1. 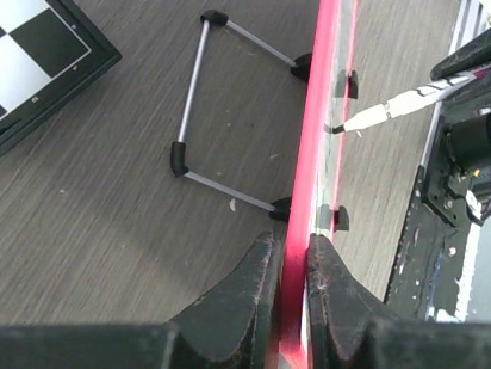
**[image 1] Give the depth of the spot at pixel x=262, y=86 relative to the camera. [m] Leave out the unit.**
0.463

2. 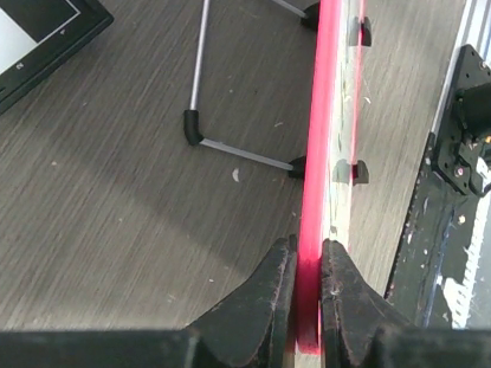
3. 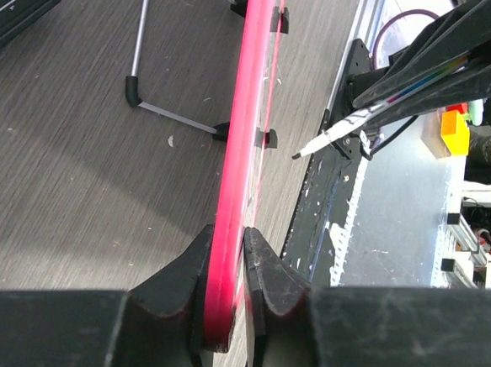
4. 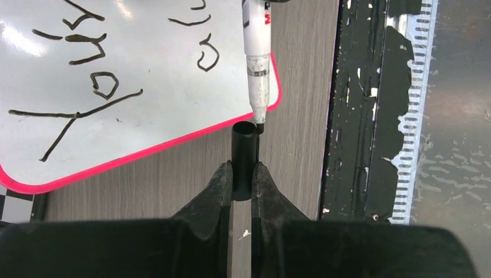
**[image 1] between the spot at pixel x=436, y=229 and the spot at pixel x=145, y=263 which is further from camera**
spot at pixel x=436, y=229

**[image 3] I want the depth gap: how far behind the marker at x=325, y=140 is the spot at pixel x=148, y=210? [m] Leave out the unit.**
0.061

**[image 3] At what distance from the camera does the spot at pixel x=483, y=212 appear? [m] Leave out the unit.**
3.685

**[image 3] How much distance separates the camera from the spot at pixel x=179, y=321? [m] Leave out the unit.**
0.053

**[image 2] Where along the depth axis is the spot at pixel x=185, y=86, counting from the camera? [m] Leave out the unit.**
0.390

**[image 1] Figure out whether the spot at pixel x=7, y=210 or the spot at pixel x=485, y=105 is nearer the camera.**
spot at pixel x=485, y=105

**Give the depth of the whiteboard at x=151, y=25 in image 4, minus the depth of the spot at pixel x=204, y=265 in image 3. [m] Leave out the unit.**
0.169

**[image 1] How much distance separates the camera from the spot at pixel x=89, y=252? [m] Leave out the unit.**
0.342

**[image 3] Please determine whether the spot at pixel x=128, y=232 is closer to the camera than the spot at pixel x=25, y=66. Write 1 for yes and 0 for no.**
0

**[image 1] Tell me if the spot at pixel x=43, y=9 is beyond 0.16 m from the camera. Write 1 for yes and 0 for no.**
1

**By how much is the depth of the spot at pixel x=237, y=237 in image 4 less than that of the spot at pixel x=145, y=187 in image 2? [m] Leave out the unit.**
0.290

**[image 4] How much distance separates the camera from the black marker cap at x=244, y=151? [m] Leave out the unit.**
0.130

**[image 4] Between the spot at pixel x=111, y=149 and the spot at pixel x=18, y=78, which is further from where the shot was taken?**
spot at pixel x=111, y=149

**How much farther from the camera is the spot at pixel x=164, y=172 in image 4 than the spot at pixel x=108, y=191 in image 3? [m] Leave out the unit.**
0.132

